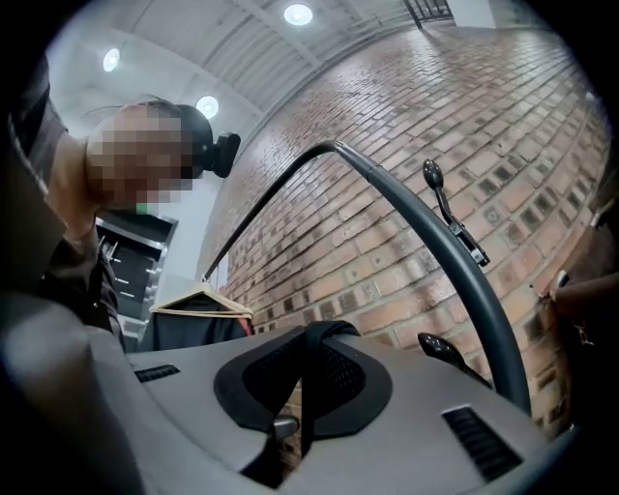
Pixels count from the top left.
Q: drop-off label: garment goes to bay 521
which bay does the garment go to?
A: Bay 521
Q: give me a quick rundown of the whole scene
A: It's an indoor space seen through a fisheye view, with a white ceiling and round lights overhead. A person with dark gear on their head leans in on the left, near a dark garment on a hanger. A grey panel with black parts fills the bottom, and a curved black bar arches up in front of the bricks.
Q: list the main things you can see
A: A wooden hanger with a dark garment, a curved black bar, a grey panel with black parts, a brick wall, ceiling lights and a person with a blurred face.
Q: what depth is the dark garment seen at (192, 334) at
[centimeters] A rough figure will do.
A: 45 centimetres.
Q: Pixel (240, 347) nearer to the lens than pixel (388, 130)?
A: Yes.
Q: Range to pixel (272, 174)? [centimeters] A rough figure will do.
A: 105 centimetres.
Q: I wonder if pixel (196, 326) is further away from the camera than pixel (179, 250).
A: No.
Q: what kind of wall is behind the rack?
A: It's a brick wall in reddish-brown tones.
